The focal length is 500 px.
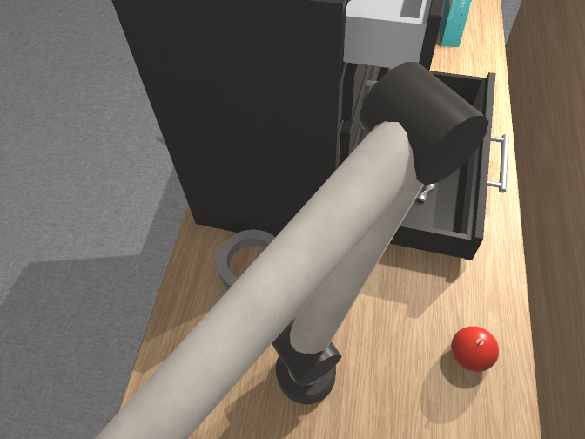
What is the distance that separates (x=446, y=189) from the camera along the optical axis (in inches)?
33.36

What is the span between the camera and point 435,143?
33.6cm

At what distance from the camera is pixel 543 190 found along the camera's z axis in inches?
56.32

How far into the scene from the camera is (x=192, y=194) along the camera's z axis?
77.7 centimetres

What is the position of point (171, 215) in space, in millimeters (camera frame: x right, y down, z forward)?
(-433, -14, 1770)

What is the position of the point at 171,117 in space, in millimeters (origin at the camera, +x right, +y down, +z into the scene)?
(-154, -130, 633)

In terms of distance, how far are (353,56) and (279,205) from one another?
0.278 m

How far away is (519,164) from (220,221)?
1229 mm

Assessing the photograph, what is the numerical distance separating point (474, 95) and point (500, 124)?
0.074m

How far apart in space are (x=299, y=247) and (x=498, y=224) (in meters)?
0.591

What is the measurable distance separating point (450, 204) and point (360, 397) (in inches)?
13.61

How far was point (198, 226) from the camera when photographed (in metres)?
0.852

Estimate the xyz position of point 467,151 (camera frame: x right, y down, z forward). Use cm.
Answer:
(12.9, -5.0, 37.3)

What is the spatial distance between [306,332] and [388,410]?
8.50 inches

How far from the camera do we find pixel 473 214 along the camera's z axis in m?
0.757

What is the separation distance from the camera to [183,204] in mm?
1795

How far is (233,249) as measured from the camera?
0.808 metres

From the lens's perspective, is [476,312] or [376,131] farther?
[476,312]

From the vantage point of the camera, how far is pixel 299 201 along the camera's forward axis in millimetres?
716
